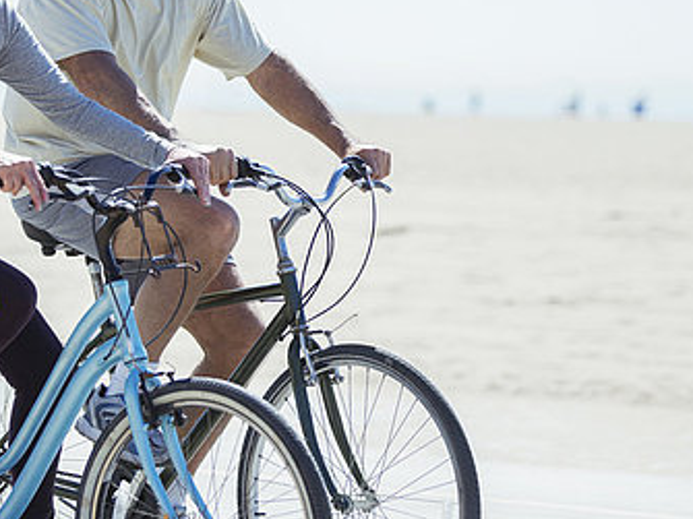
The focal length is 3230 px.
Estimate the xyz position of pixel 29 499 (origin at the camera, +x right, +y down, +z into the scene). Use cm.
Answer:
(-75, 57, 769)

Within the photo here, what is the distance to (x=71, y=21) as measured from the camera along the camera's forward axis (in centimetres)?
866

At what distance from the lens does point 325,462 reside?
7.94 m

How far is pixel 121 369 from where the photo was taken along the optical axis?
770 cm

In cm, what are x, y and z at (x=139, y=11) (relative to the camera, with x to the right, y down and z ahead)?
(-59, -71, 918)

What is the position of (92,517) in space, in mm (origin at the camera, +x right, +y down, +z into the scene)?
(-581, 590, 7382)

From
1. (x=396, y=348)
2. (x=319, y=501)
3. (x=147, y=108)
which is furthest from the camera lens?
(x=396, y=348)

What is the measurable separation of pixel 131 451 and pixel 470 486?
34.4 inches

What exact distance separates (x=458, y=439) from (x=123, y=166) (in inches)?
67.4

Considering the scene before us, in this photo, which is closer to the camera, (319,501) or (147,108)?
(319,501)

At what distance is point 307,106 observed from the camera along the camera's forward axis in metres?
9.47

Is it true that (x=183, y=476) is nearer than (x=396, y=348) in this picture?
Yes

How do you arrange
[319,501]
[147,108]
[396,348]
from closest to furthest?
[319,501] → [147,108] → [396,348]

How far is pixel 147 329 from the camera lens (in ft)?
28.4

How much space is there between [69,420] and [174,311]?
39.1 inches

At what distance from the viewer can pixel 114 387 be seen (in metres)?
8.06

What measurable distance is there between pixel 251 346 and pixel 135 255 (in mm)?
452

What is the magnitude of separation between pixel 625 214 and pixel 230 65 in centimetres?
3404

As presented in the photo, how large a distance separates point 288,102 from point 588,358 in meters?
12.6

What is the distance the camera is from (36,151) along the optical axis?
358 inches

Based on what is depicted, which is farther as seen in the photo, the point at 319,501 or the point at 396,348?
the point at 396,348

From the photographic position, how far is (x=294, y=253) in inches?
1330

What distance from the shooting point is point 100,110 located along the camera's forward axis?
798cm
